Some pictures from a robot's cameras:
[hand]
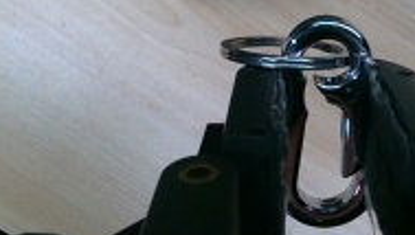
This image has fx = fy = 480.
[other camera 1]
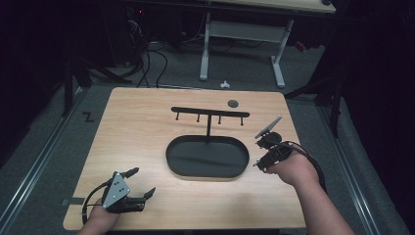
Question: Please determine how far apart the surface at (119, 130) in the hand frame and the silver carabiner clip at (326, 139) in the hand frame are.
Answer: 99 millimeters

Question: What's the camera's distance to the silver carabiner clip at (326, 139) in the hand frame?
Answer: 225 millimeters

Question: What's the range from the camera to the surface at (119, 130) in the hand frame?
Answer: 240 millimeters

